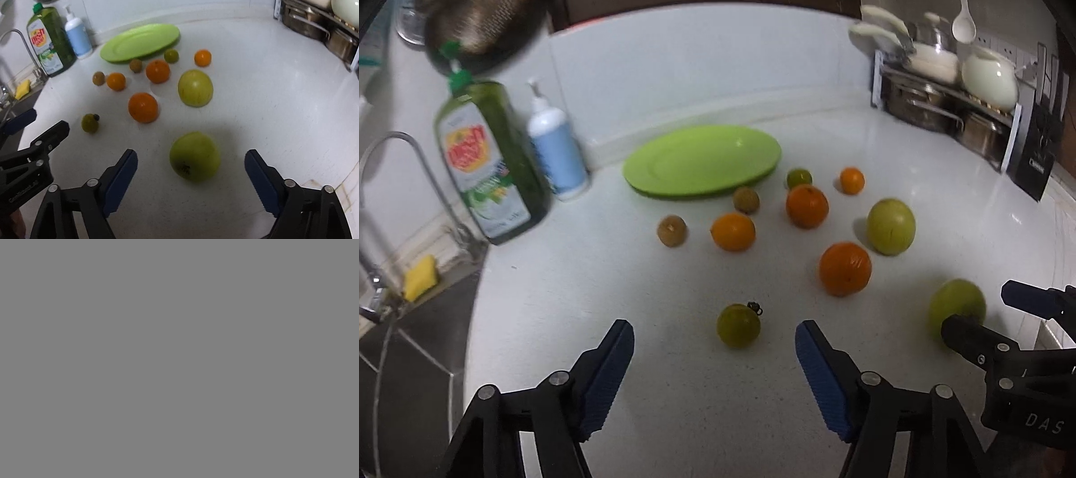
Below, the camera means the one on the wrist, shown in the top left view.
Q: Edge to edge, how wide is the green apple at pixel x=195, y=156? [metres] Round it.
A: I'd say 0.04 m.
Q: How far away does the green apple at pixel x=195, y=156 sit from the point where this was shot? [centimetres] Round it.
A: Roughly 13 cm from the viewpoint.
